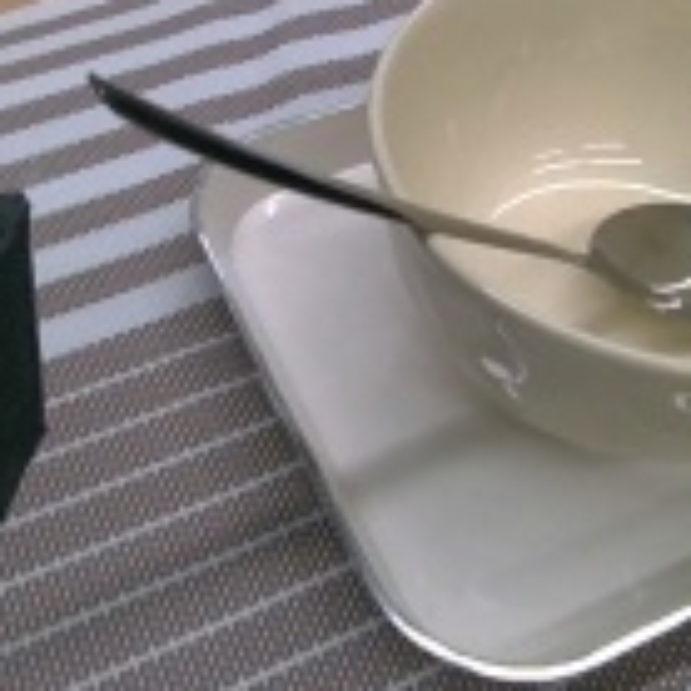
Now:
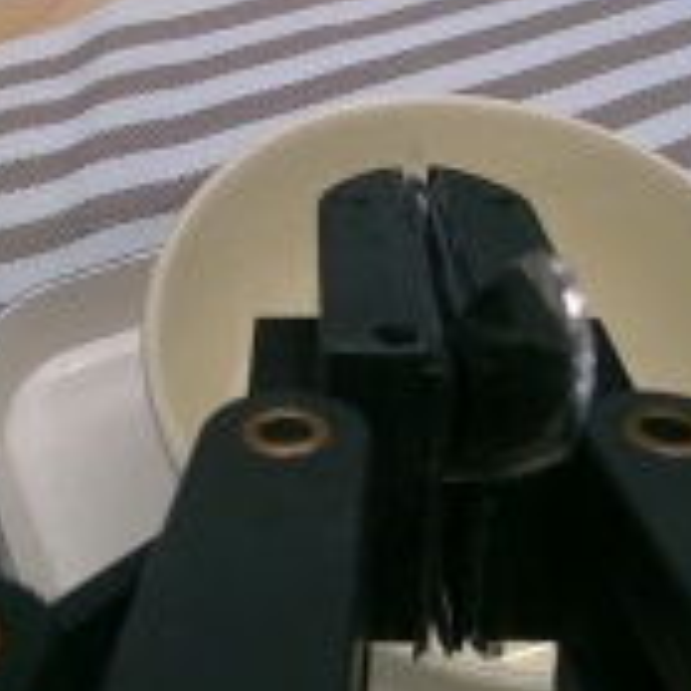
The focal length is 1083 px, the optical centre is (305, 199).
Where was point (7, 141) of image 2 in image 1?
[209, 29]
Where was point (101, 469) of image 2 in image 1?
[315, 283]
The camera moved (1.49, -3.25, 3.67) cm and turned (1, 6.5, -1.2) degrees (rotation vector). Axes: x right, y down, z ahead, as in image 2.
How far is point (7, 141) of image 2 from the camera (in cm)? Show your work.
In image 1: (209, 29)
Lens distortion: small
Without the rotation = (209, 29) rotated by (-1, -6.5, 1.2) degrees = (87, 42)
Parallax in y = 42 - 141 = -99 px
Pixels from centre = 42 - 199 = -157 px
Depth = (focal length * move down - pixels from centre * move ahead) / parallax = (1083 * (-3.25) - (-157) * 3.67) / (-99) = (-3519.75 - (-576.19)) / (-99) = -2943.56 / (-99) = 29.7 cm
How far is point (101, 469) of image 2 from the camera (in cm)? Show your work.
In image 1: (315, 283)
Lens distortion: small
Without the rotation = (315, 283) rotated by (-1, -6.5, 1.2) degrees = (190, 301)
Parallax in y = 301 - 469 = -168 px
Pixels from centre = 301 - 199 = 102 px
Depth = (focal length * move down - pixels from centre * move ahead) / parallax = (1083 * (-3.25) - 102 * 3.67) / (-168) = (-3519.75 - 374.34) / (-168) = -3894.09 / (-168) = 23.2 cm
